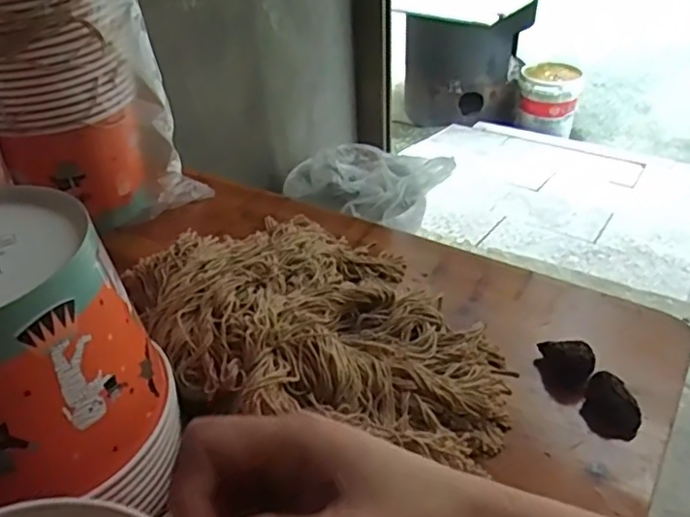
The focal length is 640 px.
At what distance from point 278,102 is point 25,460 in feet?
3.663

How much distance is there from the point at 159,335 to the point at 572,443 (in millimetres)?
308

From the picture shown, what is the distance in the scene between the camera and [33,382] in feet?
1.064

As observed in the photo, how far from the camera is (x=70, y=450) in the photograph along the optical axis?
13.83 inches

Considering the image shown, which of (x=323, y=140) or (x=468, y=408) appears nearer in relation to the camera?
(x=468, y=408)

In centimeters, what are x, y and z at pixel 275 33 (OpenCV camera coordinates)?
(-14.0, -45.5, 129.2)

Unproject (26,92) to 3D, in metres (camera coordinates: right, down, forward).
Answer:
(-0.283, -0.148, 0.568)

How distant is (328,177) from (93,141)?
26.90 inches

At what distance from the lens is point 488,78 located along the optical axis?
2817 millimetres

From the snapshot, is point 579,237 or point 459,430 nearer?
point 459,430

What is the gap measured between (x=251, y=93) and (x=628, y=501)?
3.499 ft

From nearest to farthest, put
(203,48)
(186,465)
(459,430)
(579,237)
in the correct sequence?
(186,465) → (459,430) → (203,48) → (579,237)

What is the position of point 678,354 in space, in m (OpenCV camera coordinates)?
(0.269, 0.078, 0.515)

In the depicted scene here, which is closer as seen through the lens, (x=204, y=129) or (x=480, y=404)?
(x=480, y=404)

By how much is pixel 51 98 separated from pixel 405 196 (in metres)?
0.805

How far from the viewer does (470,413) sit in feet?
1.478

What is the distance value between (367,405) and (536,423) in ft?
0.420

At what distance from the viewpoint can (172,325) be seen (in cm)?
47.3

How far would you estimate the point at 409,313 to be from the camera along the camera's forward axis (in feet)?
1.685

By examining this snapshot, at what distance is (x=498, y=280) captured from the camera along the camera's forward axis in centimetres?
58.9

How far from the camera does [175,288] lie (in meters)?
0.505

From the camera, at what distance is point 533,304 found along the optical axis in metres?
0.561

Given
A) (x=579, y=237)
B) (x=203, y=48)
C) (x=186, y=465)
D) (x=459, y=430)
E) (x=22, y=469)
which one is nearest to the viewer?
(x=186, y=465)
